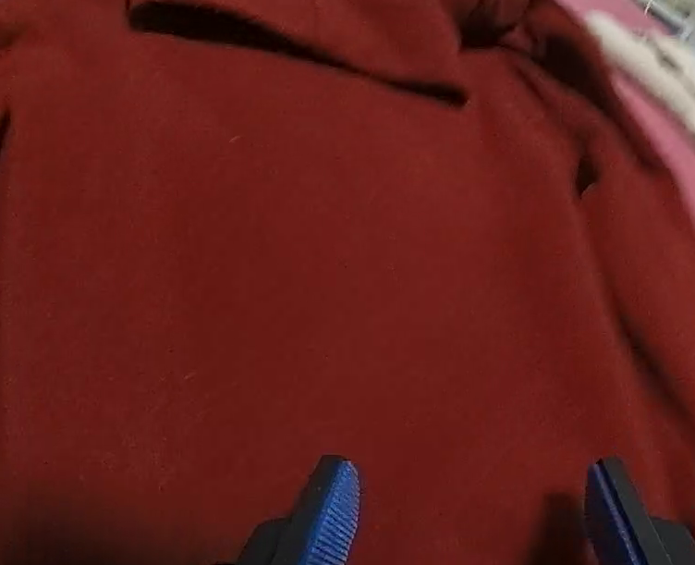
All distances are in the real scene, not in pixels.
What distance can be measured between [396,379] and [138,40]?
177mm

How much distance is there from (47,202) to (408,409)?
0.400 feet

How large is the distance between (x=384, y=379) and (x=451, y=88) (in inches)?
6.27

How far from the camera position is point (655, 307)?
7.44 inches

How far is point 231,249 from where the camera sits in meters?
0.16

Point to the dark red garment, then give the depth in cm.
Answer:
[249,212], 17.4 cm

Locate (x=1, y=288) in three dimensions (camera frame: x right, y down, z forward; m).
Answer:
(-0.094, 0.000, 0.131)

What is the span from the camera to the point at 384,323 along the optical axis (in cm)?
16.5

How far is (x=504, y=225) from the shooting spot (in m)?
0.21

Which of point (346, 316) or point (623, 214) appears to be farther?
point (623, 214)

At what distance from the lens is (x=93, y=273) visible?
14.4 centimetres

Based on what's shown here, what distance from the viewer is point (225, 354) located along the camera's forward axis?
143mm

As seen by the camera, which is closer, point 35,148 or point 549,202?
point 35,148

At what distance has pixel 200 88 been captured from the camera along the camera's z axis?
206 millimetres

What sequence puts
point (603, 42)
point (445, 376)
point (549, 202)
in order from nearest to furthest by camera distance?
point (445, 376) < point (549, 202) < point (603, 42)

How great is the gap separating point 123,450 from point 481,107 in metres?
0.22

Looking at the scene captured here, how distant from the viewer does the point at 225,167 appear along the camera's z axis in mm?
183

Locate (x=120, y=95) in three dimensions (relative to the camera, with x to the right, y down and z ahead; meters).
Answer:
(-0.086, -0.068, 0.190)
